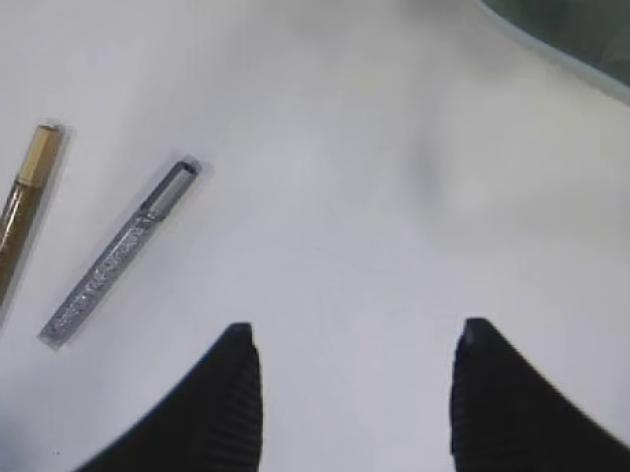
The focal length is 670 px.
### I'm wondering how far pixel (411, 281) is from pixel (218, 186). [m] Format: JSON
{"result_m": 0.114}

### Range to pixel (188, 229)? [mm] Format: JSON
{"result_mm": 367}

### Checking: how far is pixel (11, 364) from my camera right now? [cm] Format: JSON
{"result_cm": 40.9}

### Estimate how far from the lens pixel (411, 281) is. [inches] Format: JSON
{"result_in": 13.1}

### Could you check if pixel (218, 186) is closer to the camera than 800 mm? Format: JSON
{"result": true}

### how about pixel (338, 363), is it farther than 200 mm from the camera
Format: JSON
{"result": true}

